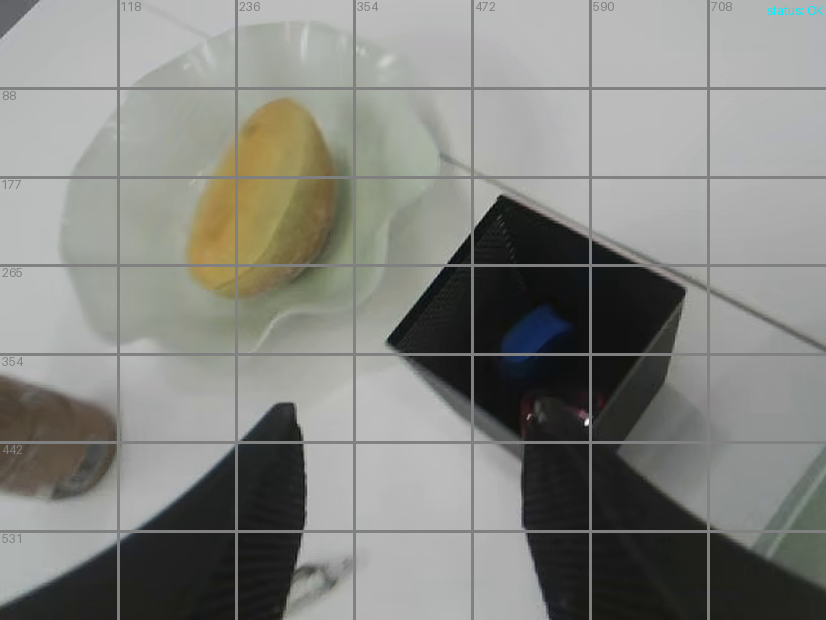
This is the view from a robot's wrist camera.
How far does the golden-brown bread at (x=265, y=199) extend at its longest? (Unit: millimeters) My estimate is 109mm.
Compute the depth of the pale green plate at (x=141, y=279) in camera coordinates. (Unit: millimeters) I'd say 369mm.
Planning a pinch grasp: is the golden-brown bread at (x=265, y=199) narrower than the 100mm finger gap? Yes
